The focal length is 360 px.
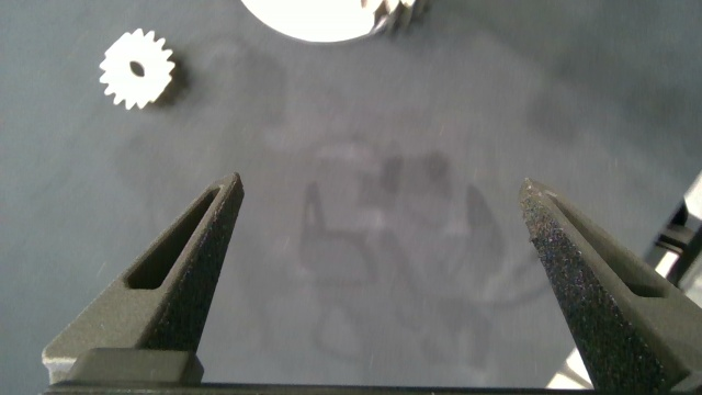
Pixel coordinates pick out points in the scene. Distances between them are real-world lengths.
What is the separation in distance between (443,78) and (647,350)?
7.53 inches

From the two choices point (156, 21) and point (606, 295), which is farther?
point (156, 21)

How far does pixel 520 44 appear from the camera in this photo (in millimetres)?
222

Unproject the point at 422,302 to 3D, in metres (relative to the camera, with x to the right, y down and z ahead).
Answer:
(0.048, 0.071, 0.239)

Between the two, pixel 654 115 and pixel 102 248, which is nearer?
pixel 654 115

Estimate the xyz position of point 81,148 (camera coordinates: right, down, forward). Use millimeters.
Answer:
(-189, -34, 248)

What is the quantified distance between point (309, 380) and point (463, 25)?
10.17 inches

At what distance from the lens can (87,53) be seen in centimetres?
24.3

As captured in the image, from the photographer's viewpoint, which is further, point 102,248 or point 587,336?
point 102,248

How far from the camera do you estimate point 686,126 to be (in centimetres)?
22.0

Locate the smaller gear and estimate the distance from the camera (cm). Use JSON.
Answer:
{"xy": [137, 71], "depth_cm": 22.0}

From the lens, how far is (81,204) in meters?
0.250

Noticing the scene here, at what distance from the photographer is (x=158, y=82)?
0.219 metres

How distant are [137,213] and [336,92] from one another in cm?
16.2

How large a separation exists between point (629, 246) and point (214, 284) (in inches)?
9.96

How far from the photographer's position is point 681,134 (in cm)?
22.1

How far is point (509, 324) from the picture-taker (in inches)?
9.28

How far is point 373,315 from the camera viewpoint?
0.242 m
